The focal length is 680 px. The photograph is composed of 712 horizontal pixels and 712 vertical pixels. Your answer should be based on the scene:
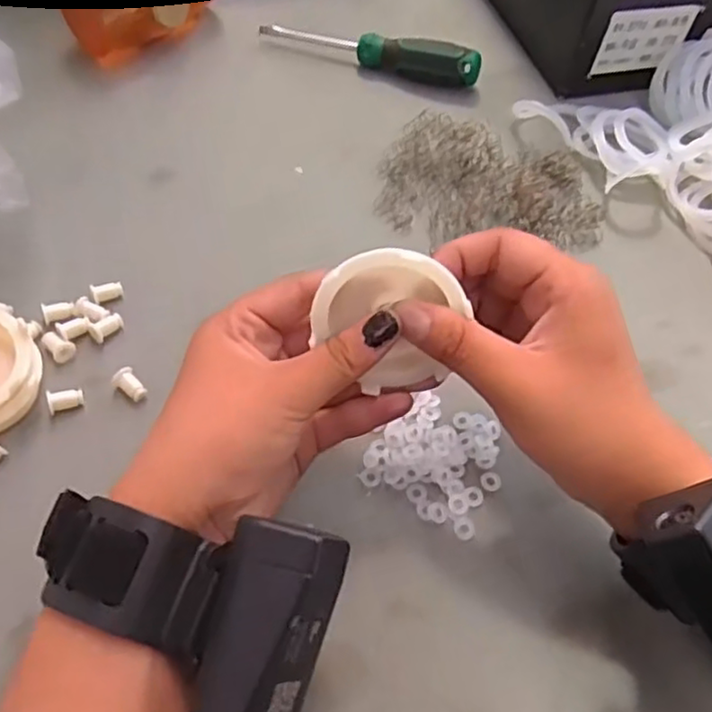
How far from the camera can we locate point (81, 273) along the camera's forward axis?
0.368 m

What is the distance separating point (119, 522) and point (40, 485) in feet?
0.353

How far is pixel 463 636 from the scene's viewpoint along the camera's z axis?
277 millimetres

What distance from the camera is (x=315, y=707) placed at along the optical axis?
0.259 meters

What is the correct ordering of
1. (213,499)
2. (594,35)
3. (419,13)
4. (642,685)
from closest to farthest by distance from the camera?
(213,499), (642,685), (594,35), (419,13)

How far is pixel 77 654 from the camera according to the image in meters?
0.205

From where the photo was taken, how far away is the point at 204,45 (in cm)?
49.3

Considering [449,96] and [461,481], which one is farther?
[449,96]

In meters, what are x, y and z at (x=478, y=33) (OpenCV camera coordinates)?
(0.095, -0.248, 0.524)

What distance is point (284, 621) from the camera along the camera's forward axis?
20.3 centimetres

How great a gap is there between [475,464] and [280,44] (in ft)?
1.147

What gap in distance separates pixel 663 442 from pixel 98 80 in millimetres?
423

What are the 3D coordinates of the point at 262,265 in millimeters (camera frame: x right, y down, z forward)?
(-53, -51, 387)

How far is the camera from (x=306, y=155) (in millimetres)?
433

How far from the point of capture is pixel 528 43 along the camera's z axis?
0.512 meters

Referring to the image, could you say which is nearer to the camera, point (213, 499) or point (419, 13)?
point (213, 499)

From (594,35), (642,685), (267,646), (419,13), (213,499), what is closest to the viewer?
(267,646)

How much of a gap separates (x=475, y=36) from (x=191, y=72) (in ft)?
0.709

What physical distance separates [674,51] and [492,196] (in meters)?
0.187

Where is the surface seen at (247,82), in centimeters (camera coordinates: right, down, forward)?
(-7.6, -19.1, 47.4)

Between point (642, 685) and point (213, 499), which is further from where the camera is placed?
point (642, 685)

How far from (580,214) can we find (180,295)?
241mm

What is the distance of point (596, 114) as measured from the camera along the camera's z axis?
0.450 meters
